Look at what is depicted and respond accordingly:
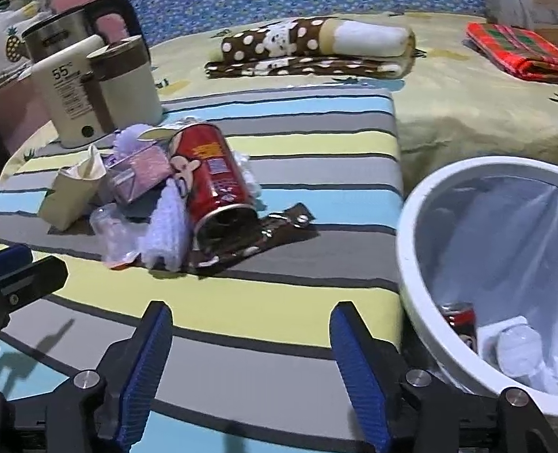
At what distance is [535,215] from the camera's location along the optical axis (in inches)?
10.77

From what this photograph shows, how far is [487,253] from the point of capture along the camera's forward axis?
302mm

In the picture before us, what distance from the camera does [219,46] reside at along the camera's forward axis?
0.797m

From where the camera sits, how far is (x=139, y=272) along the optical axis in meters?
0.254

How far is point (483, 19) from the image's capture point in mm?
1083

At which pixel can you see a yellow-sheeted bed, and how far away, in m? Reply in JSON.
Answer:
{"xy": [515, 111], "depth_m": 0.508}

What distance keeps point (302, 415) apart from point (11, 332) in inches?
9.23

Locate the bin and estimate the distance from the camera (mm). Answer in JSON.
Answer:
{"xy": [428, 198], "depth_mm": 257}

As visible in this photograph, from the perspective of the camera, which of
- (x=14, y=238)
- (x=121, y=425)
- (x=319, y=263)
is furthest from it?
(x=14, y=238)

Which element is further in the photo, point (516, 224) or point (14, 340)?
point (516, 224)

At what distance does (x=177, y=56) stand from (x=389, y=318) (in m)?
1.210

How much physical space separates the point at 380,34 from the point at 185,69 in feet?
1.952

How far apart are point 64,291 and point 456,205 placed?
34.3cm

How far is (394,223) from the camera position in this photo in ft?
0.828

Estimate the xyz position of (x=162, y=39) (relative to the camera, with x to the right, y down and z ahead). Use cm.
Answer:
(-52.6, -87.2, 140.9)

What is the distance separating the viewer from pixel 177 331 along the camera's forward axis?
208 millimetres

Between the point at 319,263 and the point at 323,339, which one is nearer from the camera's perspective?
the point at 323,339

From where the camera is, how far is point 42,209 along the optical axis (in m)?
0.295

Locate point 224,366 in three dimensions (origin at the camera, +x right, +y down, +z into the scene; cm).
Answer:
(-2.9, 7.9, 18.5)
